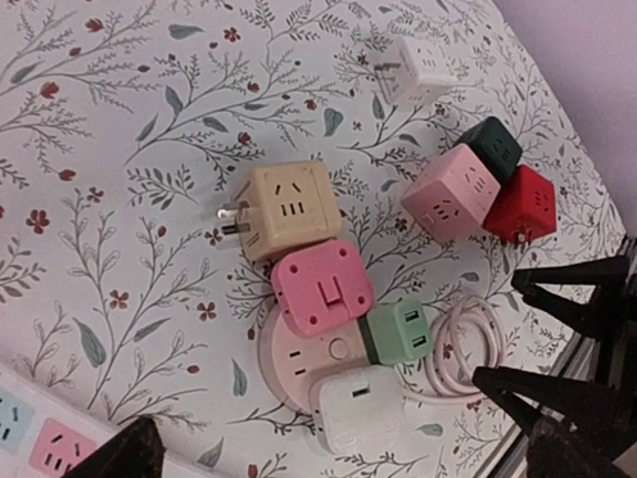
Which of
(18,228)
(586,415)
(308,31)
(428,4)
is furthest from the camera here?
(428,4)

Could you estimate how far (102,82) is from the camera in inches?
11.99

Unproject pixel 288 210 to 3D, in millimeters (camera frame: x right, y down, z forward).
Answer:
(-20, -19, 285)

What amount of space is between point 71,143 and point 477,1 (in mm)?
614

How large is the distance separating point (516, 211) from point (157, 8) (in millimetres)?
395

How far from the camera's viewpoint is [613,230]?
59.6cm

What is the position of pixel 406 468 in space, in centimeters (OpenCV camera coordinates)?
(7.2, 19.4, 33.1)

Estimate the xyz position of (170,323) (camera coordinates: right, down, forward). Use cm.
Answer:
(-10.2, 5.8, 28.6)

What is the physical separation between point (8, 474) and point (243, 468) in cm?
15.8

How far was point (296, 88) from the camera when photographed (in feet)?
1.27

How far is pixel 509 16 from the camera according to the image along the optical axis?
0.66 m

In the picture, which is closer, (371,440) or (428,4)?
(371,440)

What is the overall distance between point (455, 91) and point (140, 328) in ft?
1.40

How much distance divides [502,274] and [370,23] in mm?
318

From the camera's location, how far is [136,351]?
0.888ft

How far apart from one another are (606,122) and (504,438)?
0.55m

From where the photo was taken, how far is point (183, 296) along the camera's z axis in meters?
0.29

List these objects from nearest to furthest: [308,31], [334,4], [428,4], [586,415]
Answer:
[586,415]
[308,31]
[334,4]
[428,4]

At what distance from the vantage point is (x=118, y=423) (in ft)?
0.82

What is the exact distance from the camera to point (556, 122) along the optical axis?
595 mm

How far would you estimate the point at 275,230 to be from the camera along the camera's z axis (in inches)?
10.95

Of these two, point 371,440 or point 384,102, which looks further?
point 384,102
